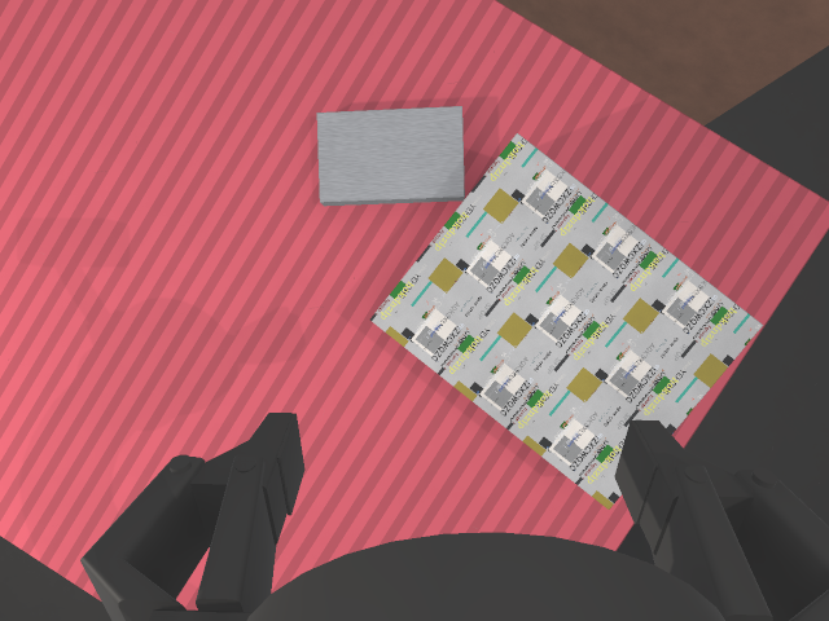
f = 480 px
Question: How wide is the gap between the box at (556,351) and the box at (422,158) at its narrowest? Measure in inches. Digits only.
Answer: 0.2

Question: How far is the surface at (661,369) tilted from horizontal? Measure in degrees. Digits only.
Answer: 0

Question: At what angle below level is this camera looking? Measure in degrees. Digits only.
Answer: 87

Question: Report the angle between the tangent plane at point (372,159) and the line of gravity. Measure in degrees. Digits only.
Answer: 90

